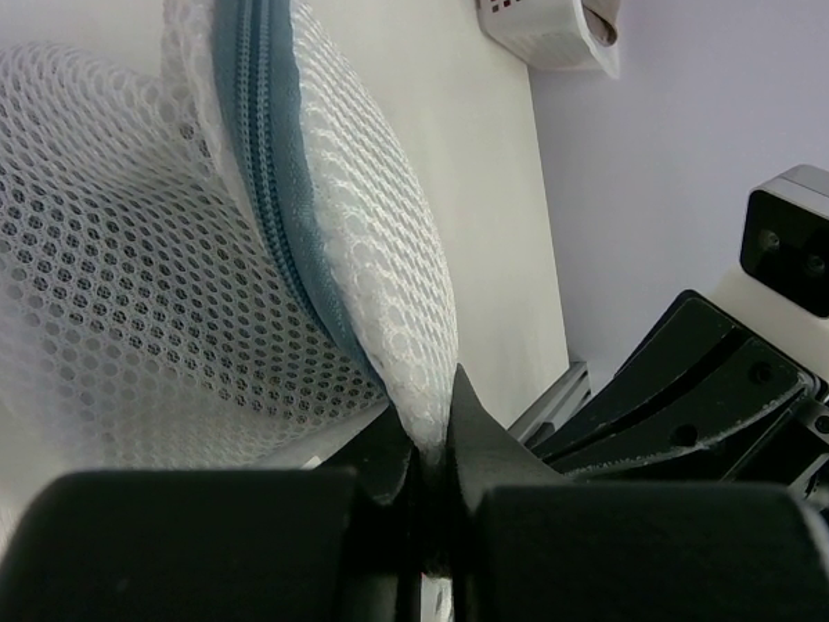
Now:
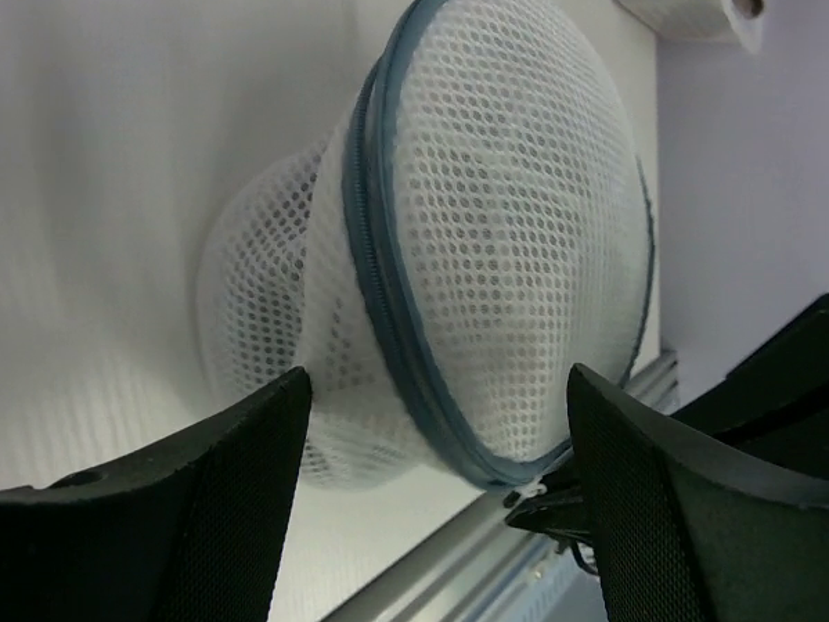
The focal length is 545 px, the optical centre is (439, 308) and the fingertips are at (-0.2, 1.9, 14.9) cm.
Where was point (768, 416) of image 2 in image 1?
[670, 386]
